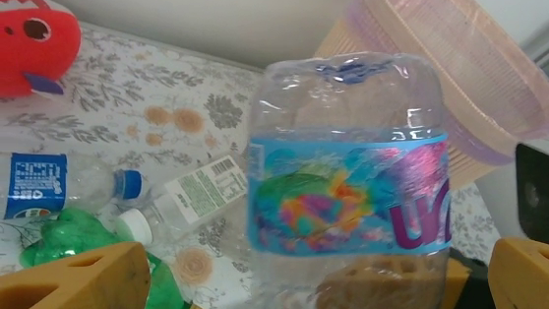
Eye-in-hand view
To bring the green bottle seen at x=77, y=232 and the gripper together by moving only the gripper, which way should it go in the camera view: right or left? Left
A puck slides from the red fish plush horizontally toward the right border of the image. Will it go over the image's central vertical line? Yes
